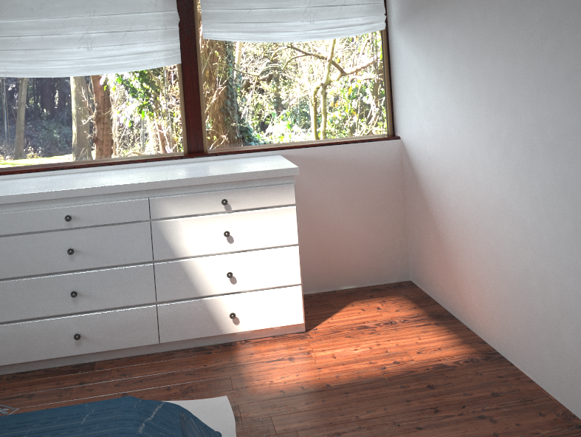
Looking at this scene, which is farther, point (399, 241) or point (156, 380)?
point (399, 241)

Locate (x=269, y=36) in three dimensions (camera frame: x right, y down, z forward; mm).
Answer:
(-131, -1102, 3830)

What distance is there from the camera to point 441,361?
10.4ft

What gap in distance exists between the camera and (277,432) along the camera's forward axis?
2699 millimetres

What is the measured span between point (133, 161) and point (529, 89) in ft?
7.50

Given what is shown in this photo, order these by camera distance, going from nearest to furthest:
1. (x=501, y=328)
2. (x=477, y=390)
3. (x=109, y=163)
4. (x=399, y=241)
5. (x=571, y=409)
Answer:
1. (x=571, y=409)
2. (x=477, y=390)
3. (x=501, y=328)
4. (x=109, y=163)
5. (x=399, y=241)

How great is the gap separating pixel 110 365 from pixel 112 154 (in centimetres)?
122

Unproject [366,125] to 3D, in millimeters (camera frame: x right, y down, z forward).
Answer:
(494, -598, 4155)

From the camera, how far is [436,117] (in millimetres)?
3507

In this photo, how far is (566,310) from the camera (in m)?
2.60

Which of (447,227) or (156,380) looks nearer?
(156,380)

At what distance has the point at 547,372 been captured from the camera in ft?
9.25

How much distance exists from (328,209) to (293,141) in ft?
1.57

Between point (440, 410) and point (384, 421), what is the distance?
23 centimetres

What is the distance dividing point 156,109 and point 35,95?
2.32ft

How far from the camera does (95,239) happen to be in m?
3.27

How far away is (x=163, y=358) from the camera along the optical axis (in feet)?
11.2

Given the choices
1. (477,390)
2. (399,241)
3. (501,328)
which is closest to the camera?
(477,390)

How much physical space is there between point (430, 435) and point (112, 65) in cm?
254

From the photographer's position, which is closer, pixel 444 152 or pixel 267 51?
pixel 444 152

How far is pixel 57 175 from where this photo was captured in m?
3.70

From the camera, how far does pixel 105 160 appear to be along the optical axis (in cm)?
389

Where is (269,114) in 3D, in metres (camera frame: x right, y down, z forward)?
(-0.14, -0.65, 4.02)
